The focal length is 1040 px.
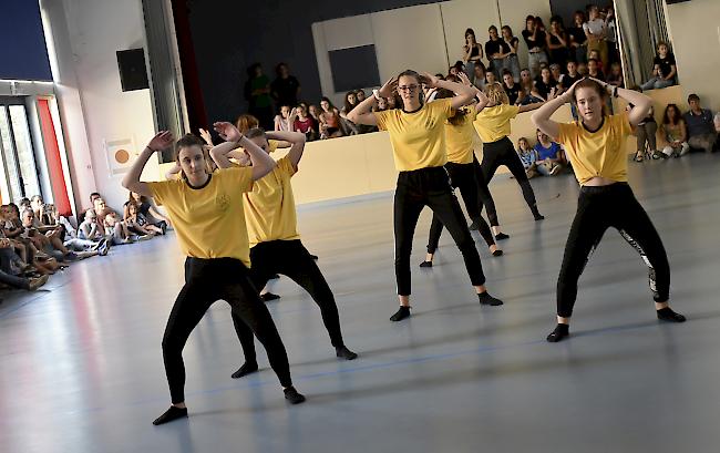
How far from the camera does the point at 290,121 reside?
747 centimetres

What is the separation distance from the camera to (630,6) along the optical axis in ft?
55.1

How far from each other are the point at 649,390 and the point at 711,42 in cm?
1302

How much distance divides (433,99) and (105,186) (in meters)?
12.4

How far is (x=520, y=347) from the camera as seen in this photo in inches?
212

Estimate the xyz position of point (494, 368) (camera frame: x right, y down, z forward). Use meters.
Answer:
(0.66, 0.69, 5.05)

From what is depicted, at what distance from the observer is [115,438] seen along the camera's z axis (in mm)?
4984

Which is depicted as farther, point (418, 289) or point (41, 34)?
point (41, 34)

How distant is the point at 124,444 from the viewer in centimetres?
484

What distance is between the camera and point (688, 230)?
825 cm

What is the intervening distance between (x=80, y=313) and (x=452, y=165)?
11.8ft

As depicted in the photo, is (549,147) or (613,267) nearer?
(613,267)

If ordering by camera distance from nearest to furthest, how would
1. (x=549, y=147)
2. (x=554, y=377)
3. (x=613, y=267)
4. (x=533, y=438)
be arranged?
(x=533, y=438), (x=554, y=377), (x=613, y=267), (x=549, y=147)

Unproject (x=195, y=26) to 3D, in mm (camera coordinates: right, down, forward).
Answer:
(-3252, -3964, 20500)

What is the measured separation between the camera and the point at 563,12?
1945cm

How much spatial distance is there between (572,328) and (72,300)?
20.5 feet

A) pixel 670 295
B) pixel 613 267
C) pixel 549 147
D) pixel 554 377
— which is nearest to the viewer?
pixel 554 377

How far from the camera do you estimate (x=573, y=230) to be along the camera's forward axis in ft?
17.5

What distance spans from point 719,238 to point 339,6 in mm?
13671

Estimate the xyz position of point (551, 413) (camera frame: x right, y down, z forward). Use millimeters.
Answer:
(778, 762, 4223)

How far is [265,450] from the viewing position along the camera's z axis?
4.39 meters

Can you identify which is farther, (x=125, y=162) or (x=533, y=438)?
(x=125, y=162)

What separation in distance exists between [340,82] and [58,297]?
34.2ft
